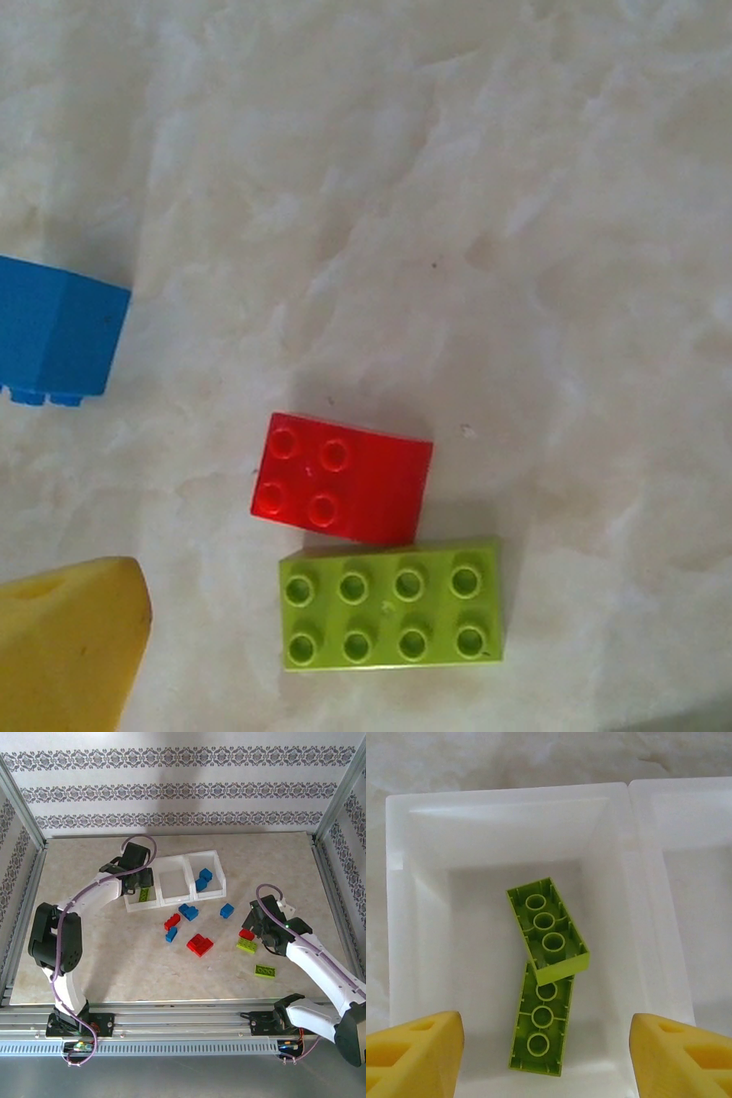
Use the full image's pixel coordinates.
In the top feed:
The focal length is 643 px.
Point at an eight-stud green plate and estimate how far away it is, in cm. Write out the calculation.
Position in the image: (391, 607)
Edges: (281, 609), (501, 600)
Size in the image = sqrt((501 - 281)^2 + (609 - 600)^2) = 220 px
True size: about 6.3 cm
Depth = focal length * true size / size in the image = 643 * 6.3 / 220 = 18.4 cm
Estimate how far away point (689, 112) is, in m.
0.206
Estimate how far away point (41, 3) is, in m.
0.243
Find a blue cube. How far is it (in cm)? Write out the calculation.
Position in the image: (38, 329)
Edges: (19, 401), (57, 268)
Size in the image = sqrt((57 - 19)^2 + (401 - 268)^2) = 138 px
True size: about 4.3 cm
Depth = focal length * true size / size in the image = 643 * 4.3 / 138 = 20.0 cm
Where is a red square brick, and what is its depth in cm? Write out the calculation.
Position in the image: (340, 480)
Edges: (259, 465), (421, 497)
Size in the image = sqrt((421 - 259)^2 + (497 - 465)^2) = 165 px
True size: about 5.0 cm
Depth = focal length * true size / size in the image = 643 * 5.0 / 165 = 19.5 cm
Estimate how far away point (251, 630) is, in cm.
20.5
